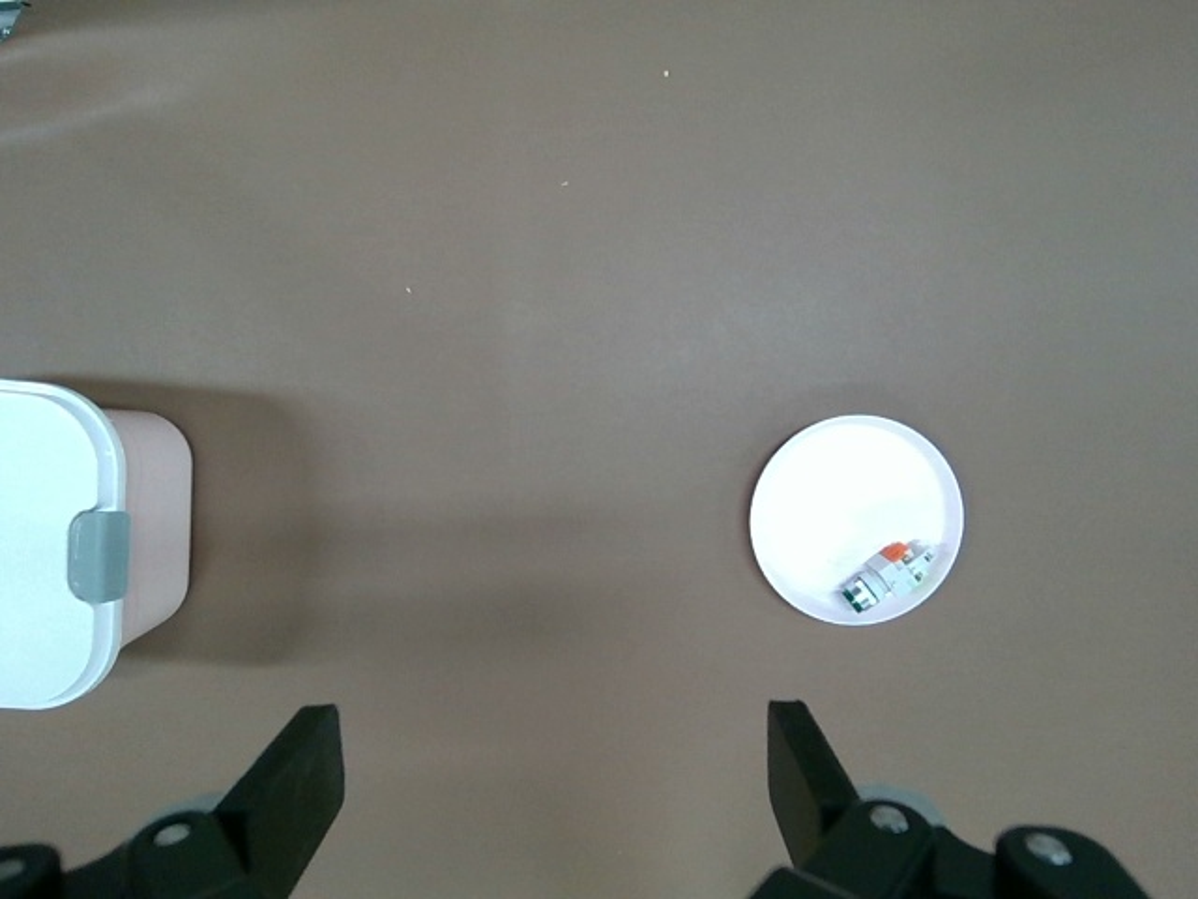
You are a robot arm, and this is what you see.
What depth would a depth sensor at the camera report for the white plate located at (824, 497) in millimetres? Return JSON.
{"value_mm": 640}
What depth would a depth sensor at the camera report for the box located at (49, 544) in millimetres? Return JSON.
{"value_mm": 509}
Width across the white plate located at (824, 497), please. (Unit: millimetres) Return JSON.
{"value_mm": 187}
